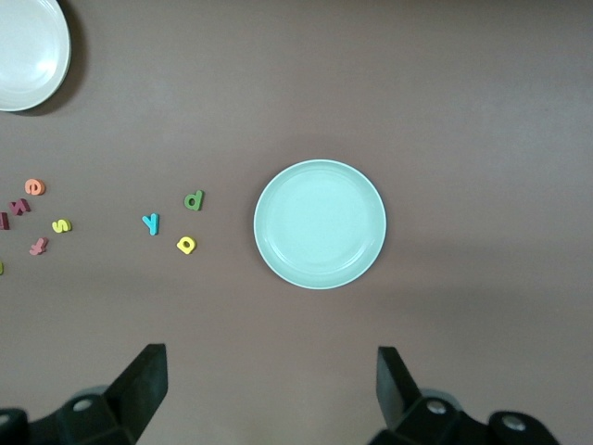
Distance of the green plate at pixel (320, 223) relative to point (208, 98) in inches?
10 inches

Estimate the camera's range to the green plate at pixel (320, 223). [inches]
22 inches

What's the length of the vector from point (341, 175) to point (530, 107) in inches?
12 inches

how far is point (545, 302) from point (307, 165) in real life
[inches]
17 inches

